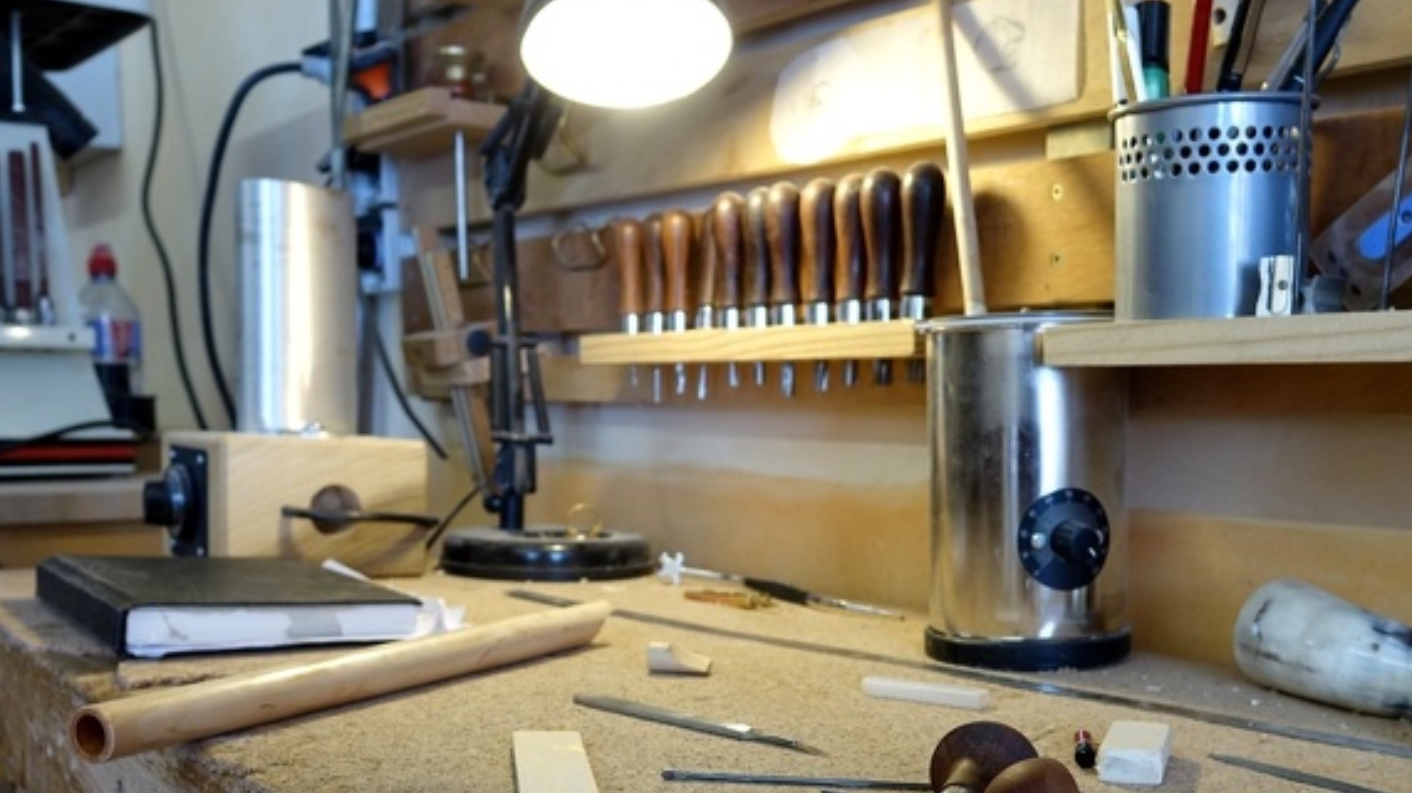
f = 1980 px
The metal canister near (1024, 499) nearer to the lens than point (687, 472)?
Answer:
Yes.
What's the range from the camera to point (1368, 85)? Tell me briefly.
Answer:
Close to 94.2 centimeters.
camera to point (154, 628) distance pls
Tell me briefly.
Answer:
Looks like 91.9 centimeters.
